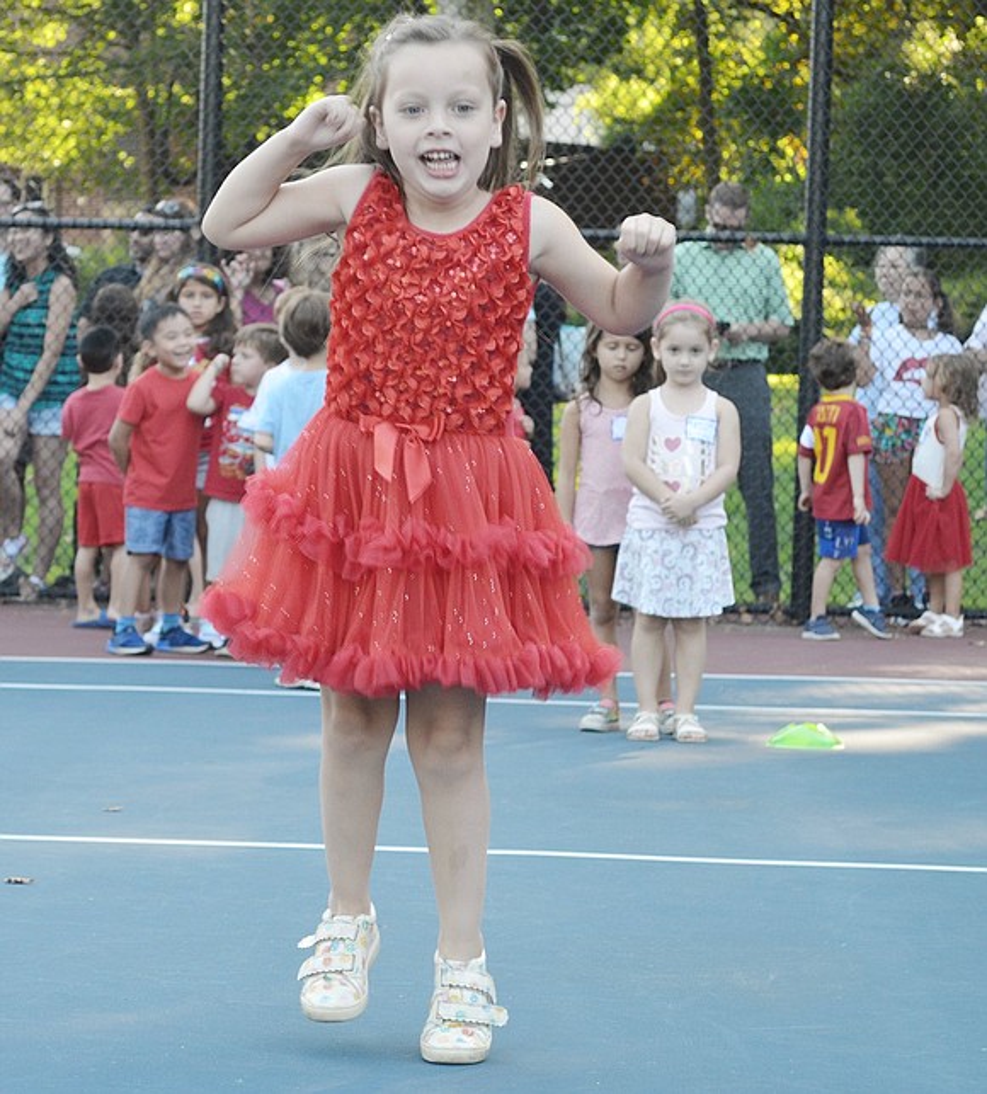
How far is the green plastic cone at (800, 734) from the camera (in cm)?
670.3
